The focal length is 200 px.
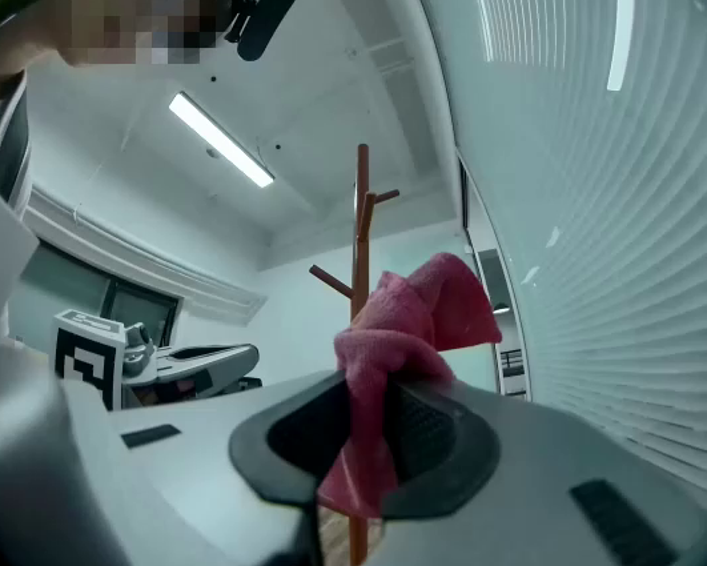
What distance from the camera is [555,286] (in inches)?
12.49

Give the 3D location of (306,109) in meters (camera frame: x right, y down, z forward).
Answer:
(-0.471, -1.623, 1.509)

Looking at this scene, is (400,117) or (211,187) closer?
(400,117)

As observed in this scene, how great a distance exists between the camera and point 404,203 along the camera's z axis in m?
2.102

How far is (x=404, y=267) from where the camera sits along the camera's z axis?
5.571ft

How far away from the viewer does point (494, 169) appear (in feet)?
1.702

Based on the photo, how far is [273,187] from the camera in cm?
215.5

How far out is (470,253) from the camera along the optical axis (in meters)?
1.454

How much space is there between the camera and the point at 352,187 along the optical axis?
2391 millimetres

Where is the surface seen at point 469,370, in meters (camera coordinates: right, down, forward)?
(0.778, 0.613, 1.195)

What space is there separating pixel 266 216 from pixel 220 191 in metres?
0.680

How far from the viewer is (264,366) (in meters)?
1.961

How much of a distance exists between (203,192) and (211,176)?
26.2cm

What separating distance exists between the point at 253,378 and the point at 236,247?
1.813m

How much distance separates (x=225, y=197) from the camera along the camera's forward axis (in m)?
2.182

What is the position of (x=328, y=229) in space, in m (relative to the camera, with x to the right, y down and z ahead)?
(-0.307, -0.635, 2.347)

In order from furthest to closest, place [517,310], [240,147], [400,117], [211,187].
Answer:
[211,187] → [400,117] → [240,147] → [517,310]

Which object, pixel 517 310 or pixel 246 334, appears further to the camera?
pixel 246 334

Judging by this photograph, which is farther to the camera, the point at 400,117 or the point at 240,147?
the point at 400,117

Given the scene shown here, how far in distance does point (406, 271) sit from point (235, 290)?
1.826 m

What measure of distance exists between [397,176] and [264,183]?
62.53 inches

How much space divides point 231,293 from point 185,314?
0.545 meters

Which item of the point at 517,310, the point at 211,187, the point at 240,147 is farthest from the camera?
the point at 211,187
